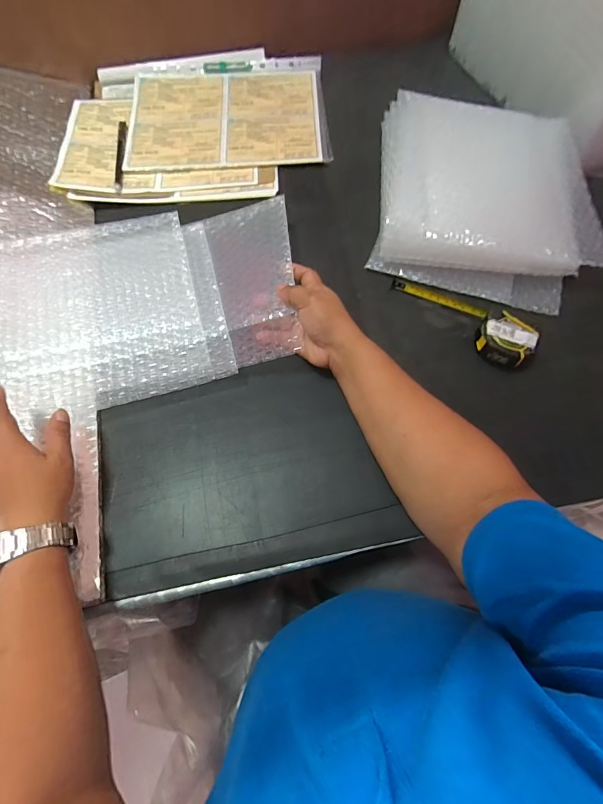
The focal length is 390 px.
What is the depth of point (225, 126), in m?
0.603
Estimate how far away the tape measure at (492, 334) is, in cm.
44.6
